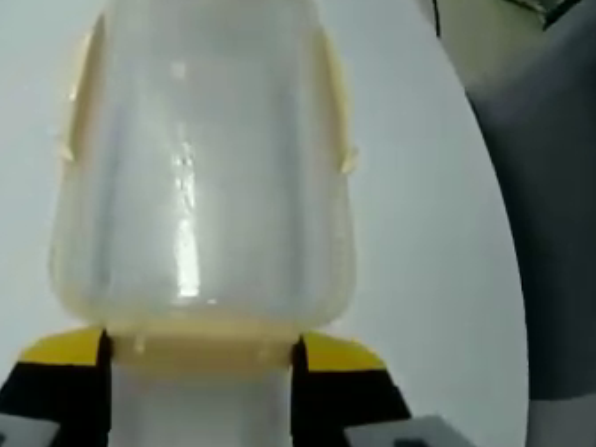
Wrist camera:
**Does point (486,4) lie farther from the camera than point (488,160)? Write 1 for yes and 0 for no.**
1

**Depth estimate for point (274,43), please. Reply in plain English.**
It's roughly 20.8 cm from the lens.

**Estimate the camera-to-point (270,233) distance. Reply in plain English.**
Around 18.6 cm.

